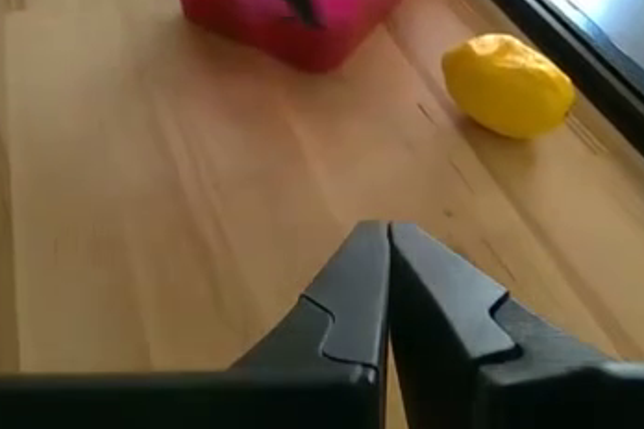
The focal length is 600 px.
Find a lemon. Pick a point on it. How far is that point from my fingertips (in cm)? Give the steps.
Where the fingertips would meet: pixel (397, 246), depth ≈ 10.9 cm
Lemon: pixel (509, 87), depth ≈ 30.5 cm
Forward = object depth - fingertip depth = 30.5 - 10.9 = 19.6 cm
Right of the fingertips ≈ 7.6 cm
Down from the fingertips ≈ -4.7 cm
Distance = √(forward² + right² + down²) = √(19.6² + 7.6² + (-4.7)²) = 21.5 cm
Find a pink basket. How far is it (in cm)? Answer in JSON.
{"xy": [230, 0], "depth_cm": 34.1}
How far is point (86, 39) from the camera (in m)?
0.344
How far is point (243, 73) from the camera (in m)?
0.342
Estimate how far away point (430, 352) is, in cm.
7.6
